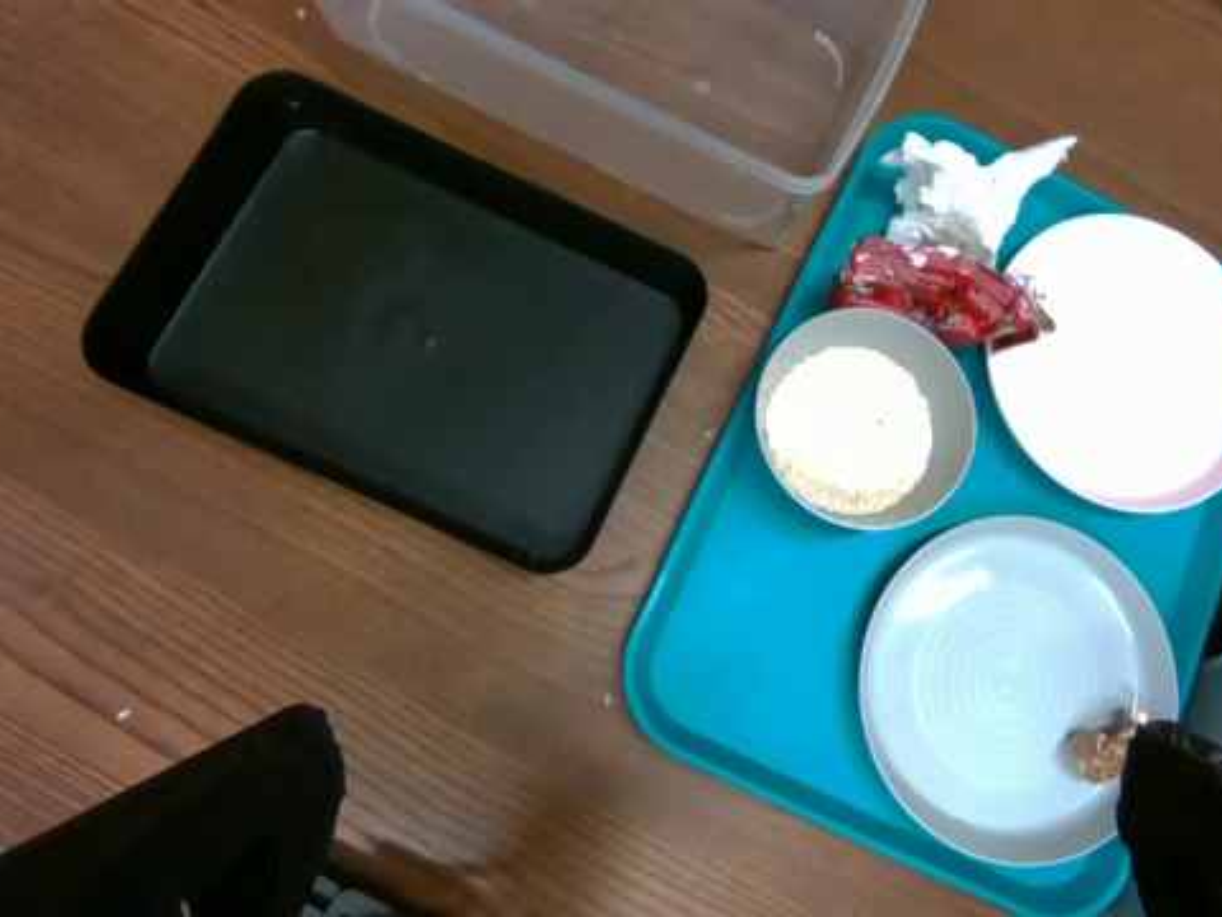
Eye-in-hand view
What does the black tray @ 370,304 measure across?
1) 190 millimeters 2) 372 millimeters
1) 190 millimeters

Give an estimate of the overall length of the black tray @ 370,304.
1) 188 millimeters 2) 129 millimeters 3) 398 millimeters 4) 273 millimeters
4) 273 millimeters

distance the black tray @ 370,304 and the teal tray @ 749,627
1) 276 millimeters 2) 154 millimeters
1) 276 millimeters

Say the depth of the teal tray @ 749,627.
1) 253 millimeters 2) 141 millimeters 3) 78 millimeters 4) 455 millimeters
4) 455 millimeters

